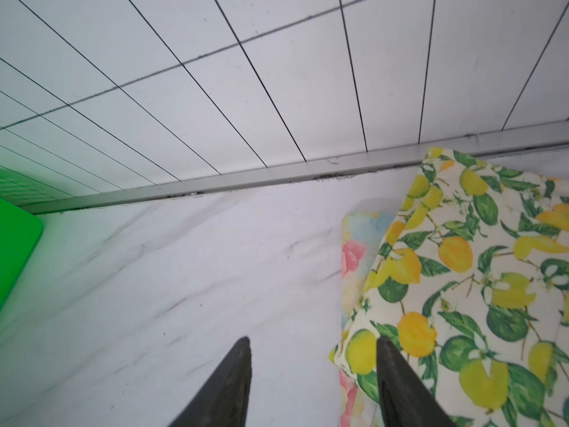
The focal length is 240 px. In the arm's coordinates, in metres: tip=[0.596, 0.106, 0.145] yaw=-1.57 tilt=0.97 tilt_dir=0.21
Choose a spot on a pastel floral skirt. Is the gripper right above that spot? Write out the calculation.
Pastel floral skirt: at (351, 254)
Spot straight below the gripper: (343, 345)
Error right in the picture ~ 0.006 m
Error up in the picture ~ 0.066 m
Picture right, in the arm's axes = (cos(yaw), sin(yaw)) = (cos(-1.57), sin(-1.57)) = (0.001, -1.000)
Picture up, in the arm's axes = (-sin(yaw), cos(yaw)) = (1.000, 0.001)
Move = error right * picture right + error up * picture up = 0.006 * (0.001, -1.000) + 0.066 * (1.000, 0.001) = (0.066, -0.006) m
Target = tip + move = (0.596, 0.106) + (0.066, -0.006) = (0.662, 0.100) m
Distance to move = sqrt(0.066**2 + (-0.006)**2) = 0.066 m
Lined up (within 0.02 m)? 0.066 >= 0.02, so no
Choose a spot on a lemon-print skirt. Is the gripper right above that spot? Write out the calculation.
Lemon-print skirt: at (516, 281)
Spot straight below the gripper: (343, 345)
Error right in the picture ~ 0.111 m
Error up in the picture ~ 0.033 m
Picture right, in the arm's axes = (cos(yaw), sin(yaw)) = (cos(-1.57), sin(-1.57)) = (0.001, -1.000)
Picture up, in the arm's axes = (-sin(yaw), cos(yaw)) = (1.000, 0.001)
Move = error right * picture right + error up * picture up = 0.111 * (0.001, -1.000) + 0.033 * (1.000, 0.001) = (0.033, -0.111) m
Target = tip + move = (0.596, 0.106) + (0.033, -0.111) = (0.629, -0.005) m
Distance to move = sqrt(0.033**2 + (-0.111)**2) = 0.116 m
Lined up (within 0.02 m)? 0.116 >= 0.02, so no
